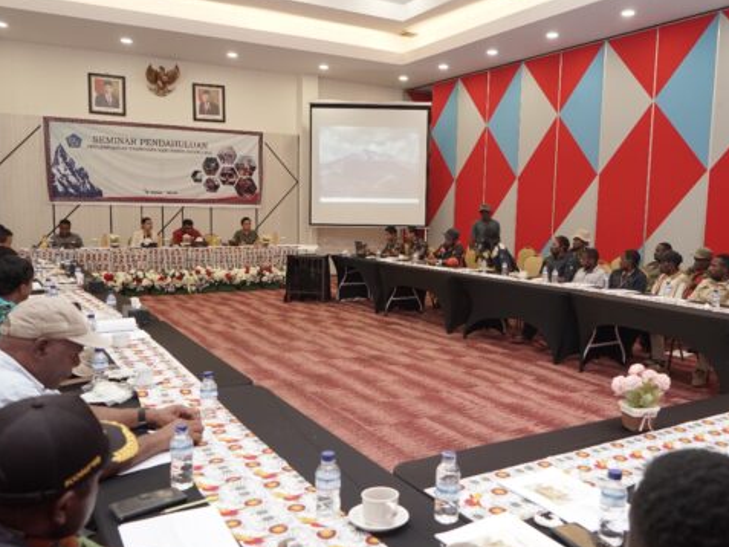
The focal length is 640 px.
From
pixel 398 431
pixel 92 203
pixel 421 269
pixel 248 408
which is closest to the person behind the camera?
pixel 248 408

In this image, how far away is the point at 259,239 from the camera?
36.9 feet

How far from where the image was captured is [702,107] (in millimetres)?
7071

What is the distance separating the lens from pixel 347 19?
9.35 meters

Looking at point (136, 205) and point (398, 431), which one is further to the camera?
point (136, 205)

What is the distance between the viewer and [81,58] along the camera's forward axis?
34.3 feet

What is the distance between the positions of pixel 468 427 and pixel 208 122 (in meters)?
8.75

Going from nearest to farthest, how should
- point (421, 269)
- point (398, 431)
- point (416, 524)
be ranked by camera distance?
point (416, 524) < point (398, 431) < point (421, 269)

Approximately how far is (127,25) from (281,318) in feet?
14.4

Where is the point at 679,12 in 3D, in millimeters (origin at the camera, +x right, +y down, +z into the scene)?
(3540, -2931, 7062)

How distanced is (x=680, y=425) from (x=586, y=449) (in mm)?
486

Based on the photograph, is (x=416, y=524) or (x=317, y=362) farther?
(x=317, y=362)

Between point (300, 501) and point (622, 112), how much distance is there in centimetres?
770

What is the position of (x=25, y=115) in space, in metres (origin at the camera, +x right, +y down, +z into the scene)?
(-5.04, -2.36, 10.21)

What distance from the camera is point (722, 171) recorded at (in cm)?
688

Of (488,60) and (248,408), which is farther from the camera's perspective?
(488,60)

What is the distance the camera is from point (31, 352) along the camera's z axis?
1.84 m

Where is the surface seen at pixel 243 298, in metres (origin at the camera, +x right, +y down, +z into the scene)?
(-1.73, 0.37, 9.49)

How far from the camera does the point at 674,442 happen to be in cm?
207

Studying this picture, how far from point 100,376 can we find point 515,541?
2.06 meters

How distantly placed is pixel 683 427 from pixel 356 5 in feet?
26.4

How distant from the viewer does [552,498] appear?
166 centimetres

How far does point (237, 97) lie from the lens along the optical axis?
1145cm
